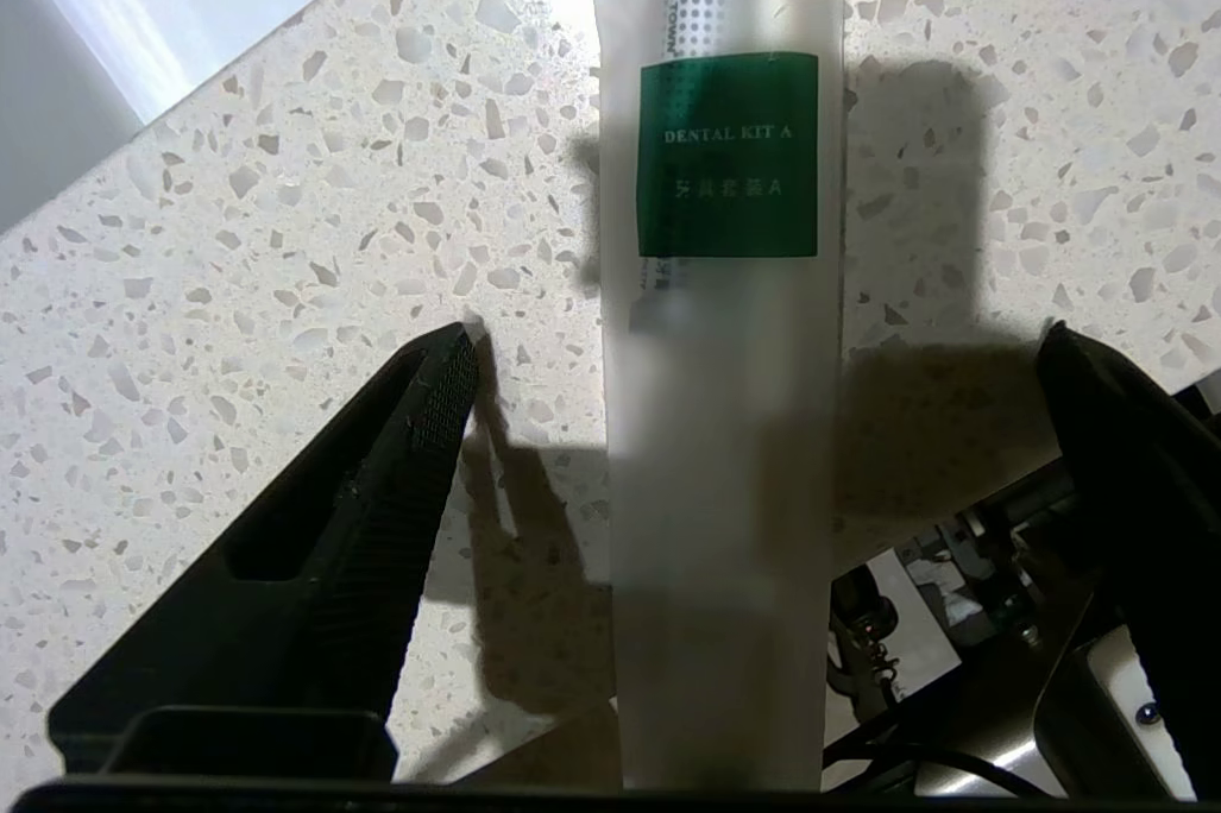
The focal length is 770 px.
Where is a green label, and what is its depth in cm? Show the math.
Position in the image: (728, 104)
Opposite edges: (639, 155), (816, 155)
Size in pixels = 816 - 639 = 177 px
Physical size ≈ 2.6 cm
Distance from the camera = focal length * physical size / size in pixels = 770 * 2.6 / 177 = 11.3 cm
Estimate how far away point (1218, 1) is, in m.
0.12
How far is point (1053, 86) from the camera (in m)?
0.12
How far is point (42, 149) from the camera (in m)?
0.21
